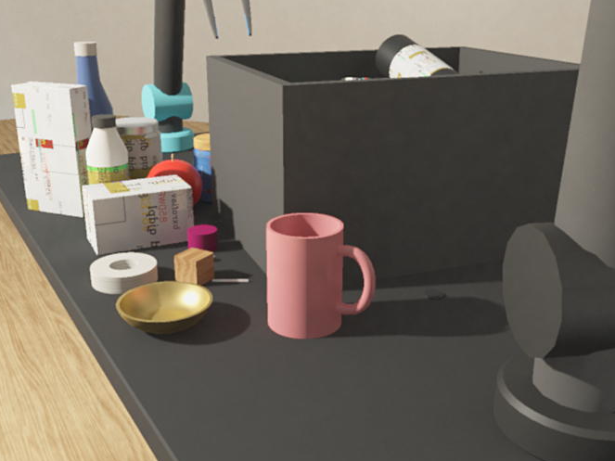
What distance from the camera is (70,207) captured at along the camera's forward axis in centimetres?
99.9

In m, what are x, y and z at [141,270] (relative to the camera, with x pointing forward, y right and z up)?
(0.767, -0.180, -0.043)

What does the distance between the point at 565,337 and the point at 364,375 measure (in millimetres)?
196

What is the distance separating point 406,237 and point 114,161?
0.389 metres

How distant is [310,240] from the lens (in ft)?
2.067

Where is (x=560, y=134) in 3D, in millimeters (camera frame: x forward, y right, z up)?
(825, 294, 112)

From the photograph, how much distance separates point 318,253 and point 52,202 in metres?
0.530

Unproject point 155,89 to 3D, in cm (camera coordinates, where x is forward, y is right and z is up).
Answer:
(133.4, -28.6, 26.5)

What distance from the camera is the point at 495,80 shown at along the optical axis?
76.9 centimetres

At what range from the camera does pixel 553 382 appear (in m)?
0.501

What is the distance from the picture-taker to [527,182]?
82.9 centimetres

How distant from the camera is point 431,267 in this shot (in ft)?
2.677

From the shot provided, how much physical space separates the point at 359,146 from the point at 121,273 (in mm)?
287

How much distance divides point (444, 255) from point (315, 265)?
0.233 metres

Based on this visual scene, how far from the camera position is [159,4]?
125.5 centimetres

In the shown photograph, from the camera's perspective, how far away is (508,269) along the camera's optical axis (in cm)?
52.3

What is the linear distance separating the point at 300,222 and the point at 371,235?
108 millimetres

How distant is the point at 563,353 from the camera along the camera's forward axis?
0.471m
